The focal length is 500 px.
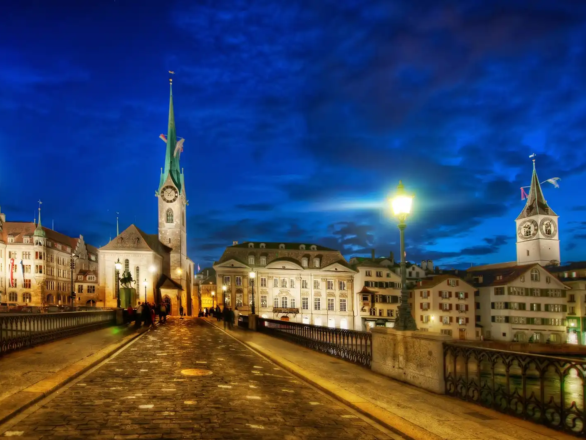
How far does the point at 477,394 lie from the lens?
31.6ft

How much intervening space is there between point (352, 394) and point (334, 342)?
7994mm

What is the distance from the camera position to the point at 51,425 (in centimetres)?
711

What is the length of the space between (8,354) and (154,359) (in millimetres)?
4089

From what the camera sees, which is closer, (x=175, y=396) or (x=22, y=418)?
(x=22, y=418)

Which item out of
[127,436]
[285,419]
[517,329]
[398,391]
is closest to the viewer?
[127,436]

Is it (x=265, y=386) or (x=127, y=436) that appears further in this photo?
(x=265, y=386)

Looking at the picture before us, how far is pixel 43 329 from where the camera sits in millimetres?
19120

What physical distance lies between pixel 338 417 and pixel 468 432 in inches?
84.2

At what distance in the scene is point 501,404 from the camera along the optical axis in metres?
9.01

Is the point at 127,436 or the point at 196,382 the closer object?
the point at 127,436

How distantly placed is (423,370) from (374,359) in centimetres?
274

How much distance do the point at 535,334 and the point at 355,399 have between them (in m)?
81.0

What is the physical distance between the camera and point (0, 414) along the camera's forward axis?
733 centimetres

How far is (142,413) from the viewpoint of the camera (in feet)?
26.1

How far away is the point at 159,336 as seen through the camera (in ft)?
85.5

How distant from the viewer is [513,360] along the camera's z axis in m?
8.41

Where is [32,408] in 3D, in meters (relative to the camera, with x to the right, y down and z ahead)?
(-4.26, 3.07, 8.15)

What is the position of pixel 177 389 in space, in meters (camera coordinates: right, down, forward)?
(-2.34, 3.45, 10.15)

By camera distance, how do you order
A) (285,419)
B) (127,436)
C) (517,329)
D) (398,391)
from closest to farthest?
1. (127,436)
2. (285,419)
3. (398,391)
4. (517,329)

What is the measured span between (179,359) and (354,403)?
25.7ft

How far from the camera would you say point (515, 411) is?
864 cm

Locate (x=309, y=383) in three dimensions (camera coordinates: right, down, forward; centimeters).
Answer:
(39, 393, 1203)
